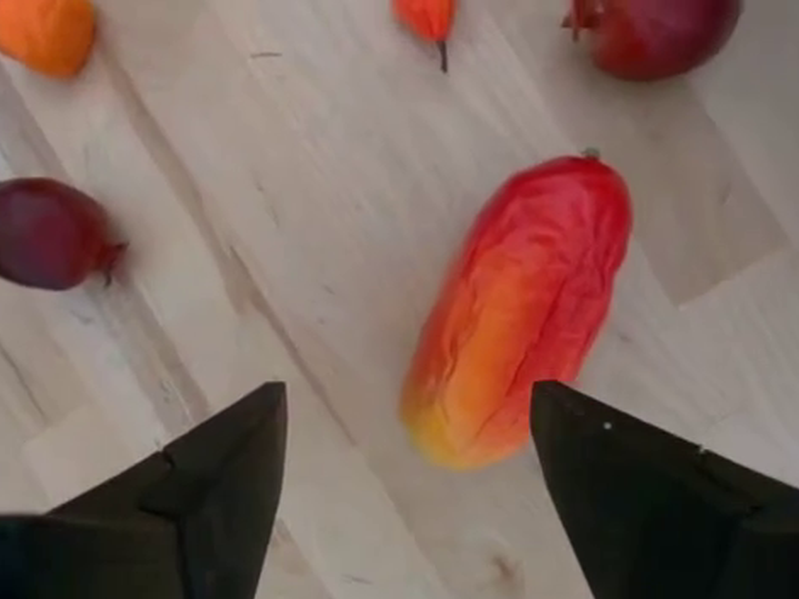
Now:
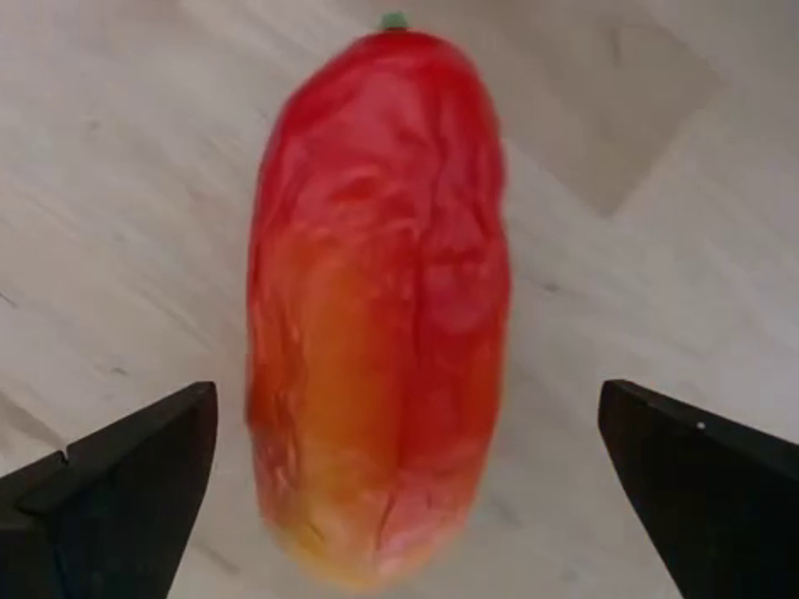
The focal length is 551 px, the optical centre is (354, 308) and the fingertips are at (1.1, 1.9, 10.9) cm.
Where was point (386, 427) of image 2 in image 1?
[508, 372]
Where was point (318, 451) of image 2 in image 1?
[466, 371]
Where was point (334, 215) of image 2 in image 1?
[525, 249]
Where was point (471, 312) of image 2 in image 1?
[577, 327]
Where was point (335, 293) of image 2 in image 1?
[509, 290]
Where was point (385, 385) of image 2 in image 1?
[516, 349]
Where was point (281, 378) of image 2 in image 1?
[460, 326]
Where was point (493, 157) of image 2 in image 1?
[622, 246]
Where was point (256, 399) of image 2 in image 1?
[437, 333]
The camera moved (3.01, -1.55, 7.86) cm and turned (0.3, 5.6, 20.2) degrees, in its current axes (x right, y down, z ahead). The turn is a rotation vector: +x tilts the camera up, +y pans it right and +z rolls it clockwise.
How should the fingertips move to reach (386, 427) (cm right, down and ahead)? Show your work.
Match in image 1: (508, 372)
Lens distortion: small
With the camera's turn undone = (508, 372) rotated by (-0.3, -5.6, -20.2) degrees = (465, 327)
Shift in y = 327 − 427 = -100 px
Pixels from centre = 327 − 308 = 19 px
Depth = (focal length × move down − pixels from centre × move ahead) ÷ shift = (551 × (-1.55) − 19 × 7.86) ÷ (-100) = (-854.05 − 149.34) ÷ (-100) = -1003.39 ÷ (-100) = 10.0 cm
Right of the camera = (x − centre x) × depth ÷ focal length = (386 − 354) × 10.0 ÷ 551 = 0.6 cm
Down from the camera = (y − centre y) × depth ÷ focal length = (427 − 308) × 10.0 ÷ 551 = 2.2 cm
Offset = (right, down, depth) − fingertips = (0.6, 2.2, 10.0) − (1.1, 1.9, 10.9) = (-0.5, 0.3, -0.9) cm
Between the fingers? yes
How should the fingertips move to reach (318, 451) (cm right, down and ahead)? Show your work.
Match in image 1: (466, 371)
Lens distortion: small
With the camera's turn undone = (466, 371) rotated by (-0.3, -5.6, -20.2) degrees = (427, 340)
Shift in y = 340 − 451 = -111 px
Pixels from centre = 340 − 308 = 32 px
Depth = (focal length × move down − pixels from centre × move ahead) ÷ shift = (551 × (-1.55) − 32 × 7.86) ÷ (-111) = (-854.05 − 251.52) ÷ (-111) = -1105.57 ÷ (-111) = 10.0 cm
Right of the camera = (x − centre x) × depth ÷ focal length = (318 − 354) × 10.0 ÷ 551 = -0.7 cm
Down from the camera = (y − centre y) × depth ÷ focal length = (451 − 308) × 10.0 ÷ 551 = 2.6 cm
Offset = (right, down, depth) − fingertips = (-0.7, 2.6, 10.0) − (1.1, 1.9, 10.9) = (-1.8, 0.7, -0.9) cm
Between the fingers? yes
